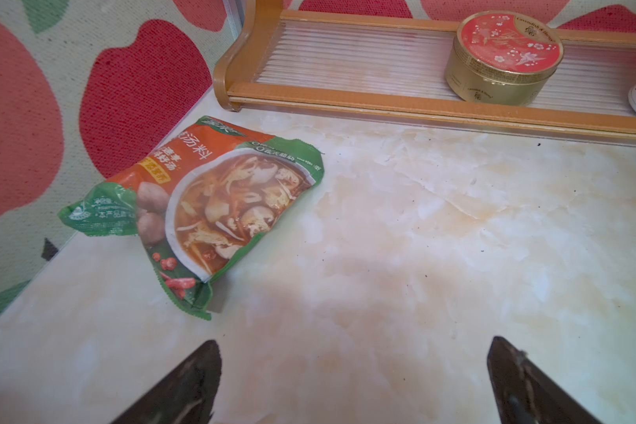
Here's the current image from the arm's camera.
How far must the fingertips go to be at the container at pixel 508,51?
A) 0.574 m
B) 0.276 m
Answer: B) 0.276 m
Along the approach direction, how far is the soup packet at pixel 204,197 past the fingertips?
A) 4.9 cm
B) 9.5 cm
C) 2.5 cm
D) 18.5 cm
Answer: B) 9.5 cm
